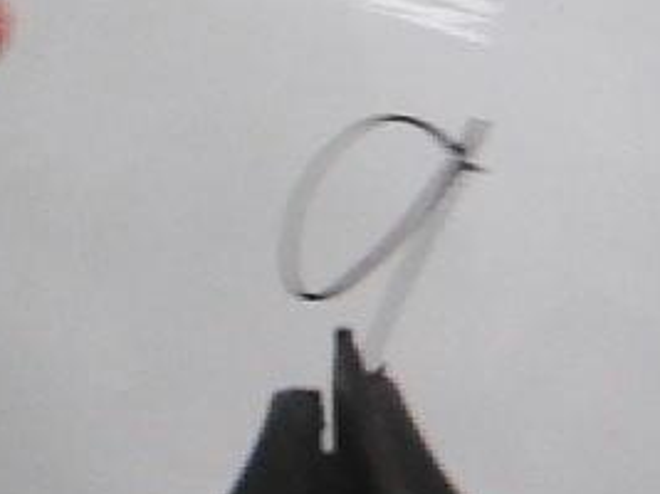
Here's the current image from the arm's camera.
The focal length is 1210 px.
1. Tell me the distance from the camera to the surface at 236,90.
1: 47.0 centimetres
2: 95.4 centimetres
1
2. Tell me the distance from the camera to the surface at 258,174.
1: 77.3 centimetres
2: 46.5 centimetres
2
3. How long would a straight line from the surface at 510,184 to the surface at 16,87 be?
1: 46.0 centimetres
2: 24.1 centimetres
2
4. Report the depth value at the surface at 510,184.
1: 40.8 centimetres
2: 114.2 centimetres
3: 68.2 centimetres
1
5. For the surface at 307,144 and the surface at 16,87, which is farther from the camera?
1: the surface at 307,144
2: the surface at 16,87
2
